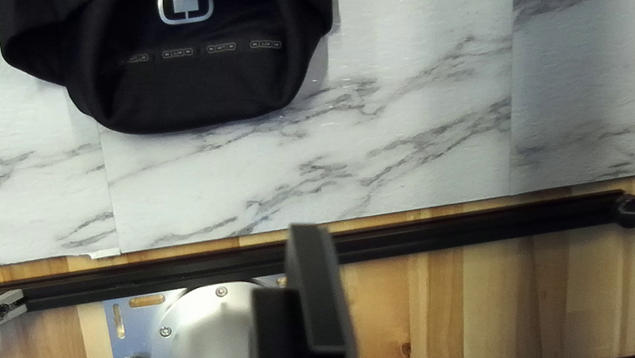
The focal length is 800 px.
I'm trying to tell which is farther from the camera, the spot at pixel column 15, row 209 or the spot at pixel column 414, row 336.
The spot at pixel column 414, row 336.
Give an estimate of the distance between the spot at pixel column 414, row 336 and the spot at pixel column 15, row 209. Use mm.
338 millimetres.
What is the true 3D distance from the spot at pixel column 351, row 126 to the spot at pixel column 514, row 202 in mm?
149 millimetres.
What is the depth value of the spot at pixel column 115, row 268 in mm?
598 millimetres.
